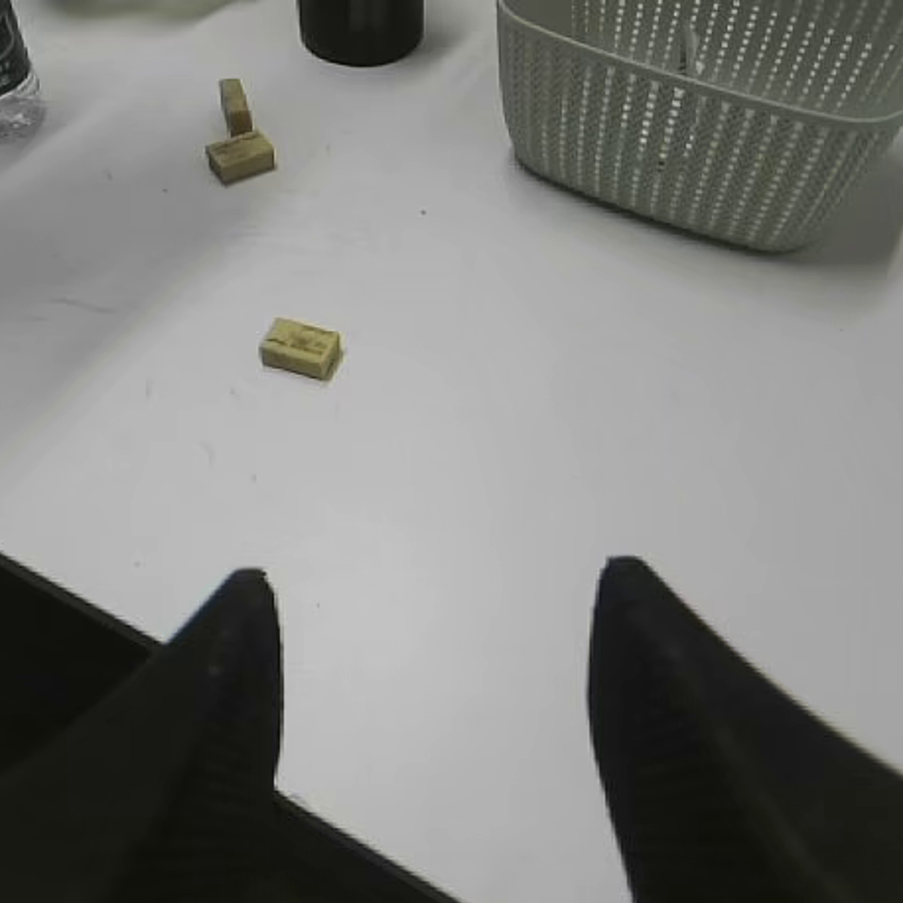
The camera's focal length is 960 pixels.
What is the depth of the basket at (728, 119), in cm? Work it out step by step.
Actual size ≈ 18.8 cm
Edges: (509, 126), (900, 126)
Size in the image = 900 - 509 = 391 px
Distance = focal length · actual size / size in the image = 960 · 18.8 / 391 = 46.2 cm
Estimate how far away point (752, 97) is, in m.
0.43
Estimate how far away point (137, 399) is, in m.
0.43
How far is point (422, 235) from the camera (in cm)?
50.1
